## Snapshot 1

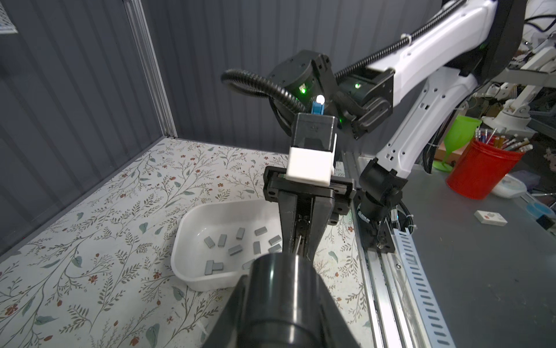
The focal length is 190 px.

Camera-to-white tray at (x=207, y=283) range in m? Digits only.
0.327
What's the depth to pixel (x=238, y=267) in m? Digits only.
0.393
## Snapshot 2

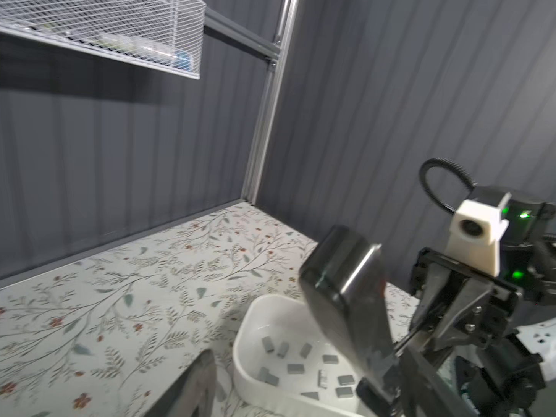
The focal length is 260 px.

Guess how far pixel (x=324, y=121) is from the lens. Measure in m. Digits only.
0.783
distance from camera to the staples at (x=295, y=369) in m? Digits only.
0.423
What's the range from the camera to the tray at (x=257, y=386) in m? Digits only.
0.329
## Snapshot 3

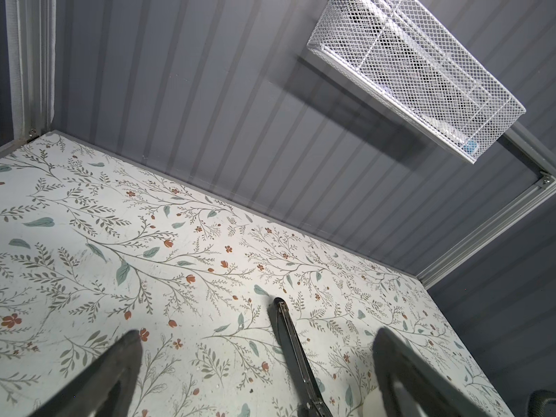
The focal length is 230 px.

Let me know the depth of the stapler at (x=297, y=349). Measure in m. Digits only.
0.365
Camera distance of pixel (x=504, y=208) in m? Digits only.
0.773
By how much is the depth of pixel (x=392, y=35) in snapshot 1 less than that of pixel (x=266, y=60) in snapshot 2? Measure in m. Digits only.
0.244
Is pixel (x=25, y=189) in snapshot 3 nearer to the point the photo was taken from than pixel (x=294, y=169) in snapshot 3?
Yes
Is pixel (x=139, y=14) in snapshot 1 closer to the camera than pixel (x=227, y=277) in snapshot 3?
No
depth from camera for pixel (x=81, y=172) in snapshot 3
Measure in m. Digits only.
0.397
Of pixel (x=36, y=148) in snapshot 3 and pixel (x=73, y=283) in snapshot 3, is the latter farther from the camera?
No
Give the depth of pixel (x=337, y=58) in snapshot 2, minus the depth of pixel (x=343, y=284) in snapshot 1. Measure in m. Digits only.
0.339
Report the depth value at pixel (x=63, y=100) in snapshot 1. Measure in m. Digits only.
0.480
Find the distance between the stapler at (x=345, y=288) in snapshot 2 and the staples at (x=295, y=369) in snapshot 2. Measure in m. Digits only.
0.407
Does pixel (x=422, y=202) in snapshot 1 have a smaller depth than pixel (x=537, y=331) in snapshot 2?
No
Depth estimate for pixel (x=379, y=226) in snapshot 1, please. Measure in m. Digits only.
0.474
